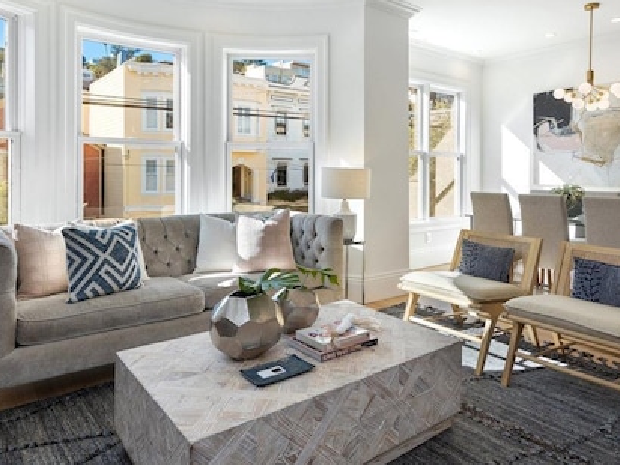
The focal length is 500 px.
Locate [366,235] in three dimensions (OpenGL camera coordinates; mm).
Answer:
(537, -29, -4671)

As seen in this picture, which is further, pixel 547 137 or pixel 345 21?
pixel 547 137

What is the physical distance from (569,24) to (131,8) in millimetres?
4284

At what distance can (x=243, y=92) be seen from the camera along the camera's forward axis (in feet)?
15.7

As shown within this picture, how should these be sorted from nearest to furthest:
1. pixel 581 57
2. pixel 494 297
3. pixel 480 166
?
pixel 494 297
pixel 581 57
pixel 480 166

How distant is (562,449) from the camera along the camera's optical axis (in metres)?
2.06

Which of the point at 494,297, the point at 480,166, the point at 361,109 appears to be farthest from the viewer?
the point at 480,166

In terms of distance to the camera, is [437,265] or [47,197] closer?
[47,197]

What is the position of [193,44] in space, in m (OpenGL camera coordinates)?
(-1.00, 1.64, -4.49)

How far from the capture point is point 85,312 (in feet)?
9.02

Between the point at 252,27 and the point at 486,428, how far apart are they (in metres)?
3.91

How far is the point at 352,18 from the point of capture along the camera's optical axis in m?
4.56

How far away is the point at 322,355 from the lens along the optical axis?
2.01 meters

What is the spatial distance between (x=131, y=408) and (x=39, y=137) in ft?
8.60

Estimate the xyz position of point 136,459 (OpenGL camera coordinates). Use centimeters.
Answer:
(-65, -85, -193)

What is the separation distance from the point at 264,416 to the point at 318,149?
11.5 ft

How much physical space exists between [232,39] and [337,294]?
2511 mm

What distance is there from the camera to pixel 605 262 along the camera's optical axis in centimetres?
267

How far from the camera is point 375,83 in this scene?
4622 mm

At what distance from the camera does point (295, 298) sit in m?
2.29

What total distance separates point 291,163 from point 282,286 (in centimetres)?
285

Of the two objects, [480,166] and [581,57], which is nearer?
[581,57]

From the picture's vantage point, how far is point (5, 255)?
2.54 metres
